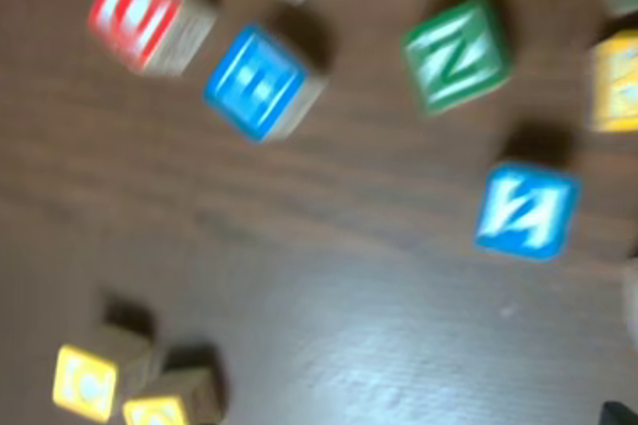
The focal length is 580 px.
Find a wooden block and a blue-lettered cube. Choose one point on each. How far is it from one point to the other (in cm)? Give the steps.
Wooden block: at (173, 406), depth ≈ 25.7 cm
Blue-lettered cube: at (263, 89), depth ≈ 21.5 cm
Offset across the image ≈ 13.9 cm
Depth offset = 25.7 - 21.5 = 4.2 cm
Distance = √(offset across the image² + depth offset²) = √(13.9² + 4.2²) = 14.5 cm
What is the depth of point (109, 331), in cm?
28.6
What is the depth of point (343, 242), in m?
0.256
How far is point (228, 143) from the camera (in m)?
0.254
